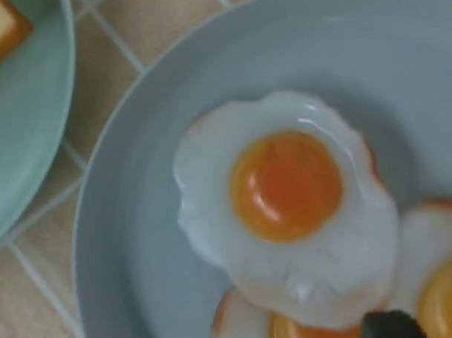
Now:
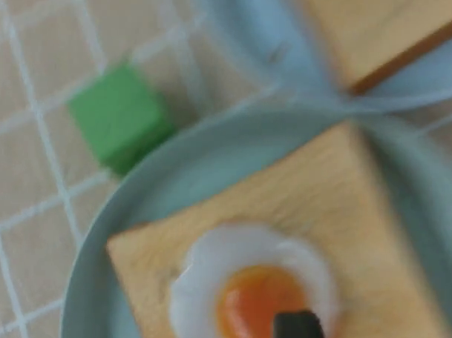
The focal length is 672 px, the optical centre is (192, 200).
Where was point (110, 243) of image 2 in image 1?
out of view
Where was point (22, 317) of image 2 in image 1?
out of view
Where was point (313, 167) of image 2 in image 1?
out of view
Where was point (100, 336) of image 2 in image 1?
out of view
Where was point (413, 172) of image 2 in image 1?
out of view
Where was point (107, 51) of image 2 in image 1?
out of view
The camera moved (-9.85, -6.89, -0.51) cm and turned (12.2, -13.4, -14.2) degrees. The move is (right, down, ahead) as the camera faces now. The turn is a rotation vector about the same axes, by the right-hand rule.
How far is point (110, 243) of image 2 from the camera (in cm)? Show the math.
Same point in image 1: out of view, so can't triangulate
Estimated depth ~ 30.2 cm
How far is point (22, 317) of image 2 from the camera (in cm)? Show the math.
Same point in image 1: out of view, so can't triangulate
Estimated depth ~ 33.1 cm
